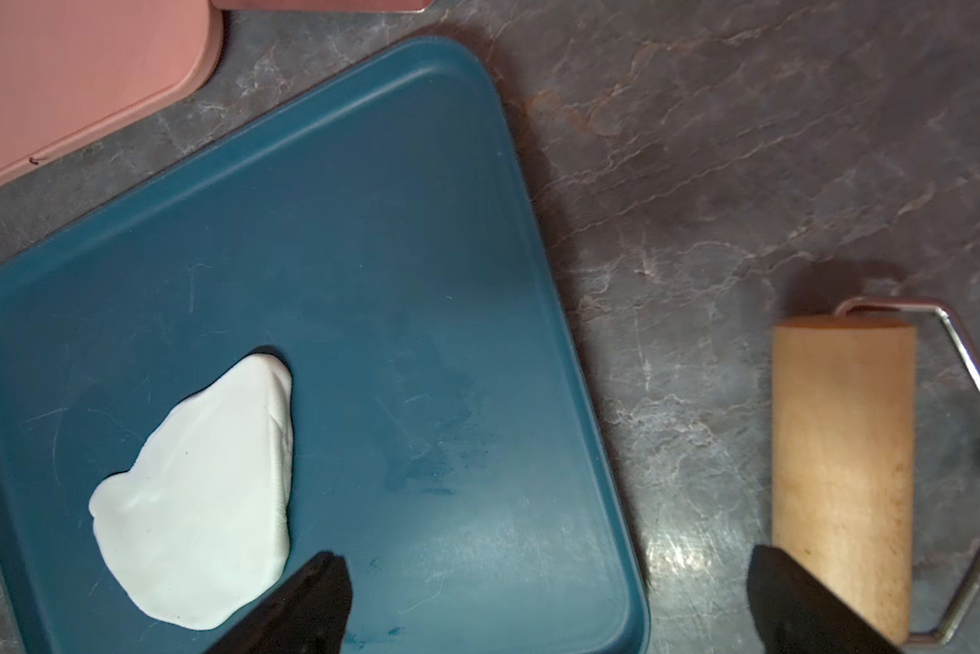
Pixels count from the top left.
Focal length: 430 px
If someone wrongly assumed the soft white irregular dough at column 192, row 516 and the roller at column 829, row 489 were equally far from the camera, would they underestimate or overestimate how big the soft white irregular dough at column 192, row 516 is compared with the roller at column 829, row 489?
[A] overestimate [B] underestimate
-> B
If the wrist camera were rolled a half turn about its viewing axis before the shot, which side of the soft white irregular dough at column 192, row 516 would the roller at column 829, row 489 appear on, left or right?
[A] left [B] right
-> A
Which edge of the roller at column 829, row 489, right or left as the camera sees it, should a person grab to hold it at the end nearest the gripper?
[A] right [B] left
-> B
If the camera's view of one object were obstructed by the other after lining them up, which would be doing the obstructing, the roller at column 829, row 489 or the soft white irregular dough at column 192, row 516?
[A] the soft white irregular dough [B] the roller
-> B
